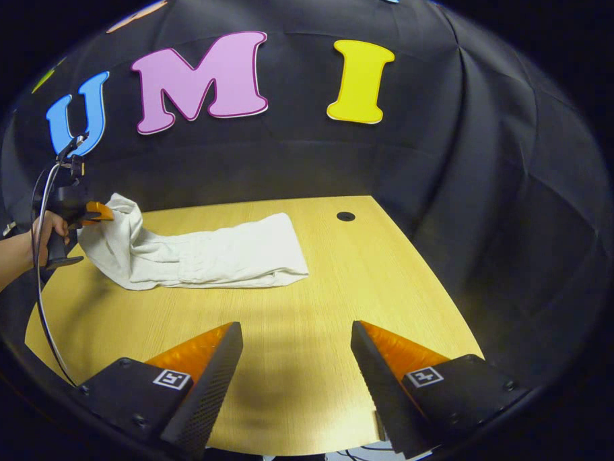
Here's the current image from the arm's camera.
Input: What's farther from the viewpoint: the wooden table at (293, 390) or the white trousers at (199, 256)?
Output: the white trousers
Input: Checking: how far is point (360, 331) from my camera right now? Roughly is fine.
Output: 126mm
Input: Estimate how far from the lens point (402, 293) is. Roughly is fine.
Output: 386mm
Input: From the camera, how far is point (326, 273)? Roughly is fine.
Output: 436mm
Input: Distance, the white trousers at (199, 256) to point (350, 211)? Roughly is fine.
Output: 453mm
Input: Check if point (190, 154) is closer to camera than point (350, 211).
Output: yes
